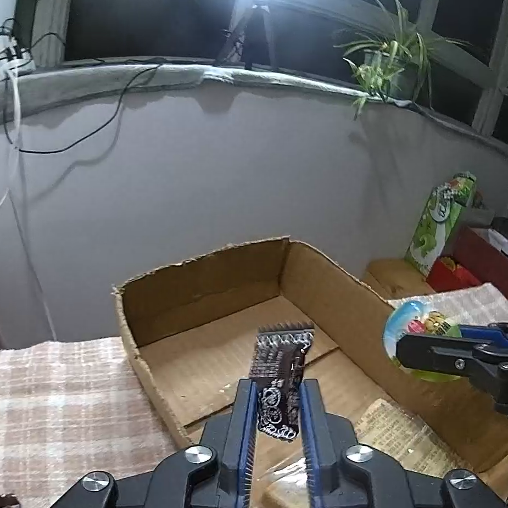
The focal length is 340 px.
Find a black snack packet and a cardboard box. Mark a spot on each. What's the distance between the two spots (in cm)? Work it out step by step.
Black snack packet: pixel (279, 350), depth ≈ 13.2 cm
Cardboard box: pixel (191, 317), depth ≈ 26.9 cm
Difference across the image ≈ 7.2 cm
Depth difference = 26.9 - 13.2 = 13.7 cm
Total distance = √(difference across the image² + depth difference²) = √(7.2² + 13.7²) = 15.5 cm
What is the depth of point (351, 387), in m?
0.260
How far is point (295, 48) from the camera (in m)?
1.110
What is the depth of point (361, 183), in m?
0.750
